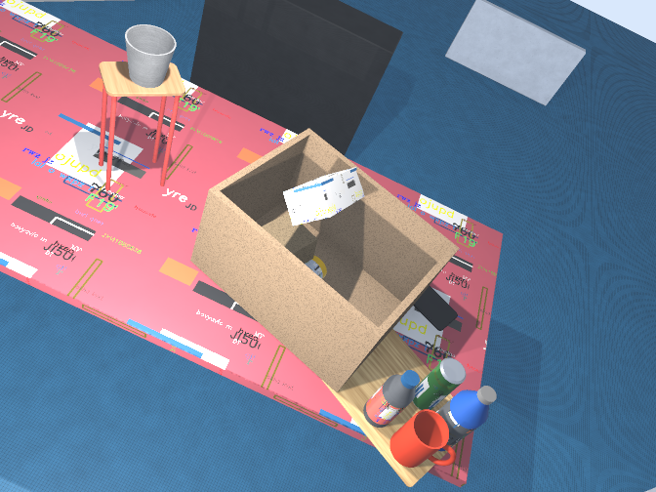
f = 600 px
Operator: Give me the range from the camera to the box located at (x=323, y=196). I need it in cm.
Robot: 104.8 centimetres
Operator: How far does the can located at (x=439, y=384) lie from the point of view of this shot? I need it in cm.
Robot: 111.9 centimetres
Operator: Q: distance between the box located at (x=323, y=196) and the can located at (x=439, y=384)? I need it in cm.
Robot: 41.1 centimetres
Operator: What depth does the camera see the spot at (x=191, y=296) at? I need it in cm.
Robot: 118.6 centimetres
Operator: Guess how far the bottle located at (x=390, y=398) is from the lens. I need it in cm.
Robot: 106.3 centimetres
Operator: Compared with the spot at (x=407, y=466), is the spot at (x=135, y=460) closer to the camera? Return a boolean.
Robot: false
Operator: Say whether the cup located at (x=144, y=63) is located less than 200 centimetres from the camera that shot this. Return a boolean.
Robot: true
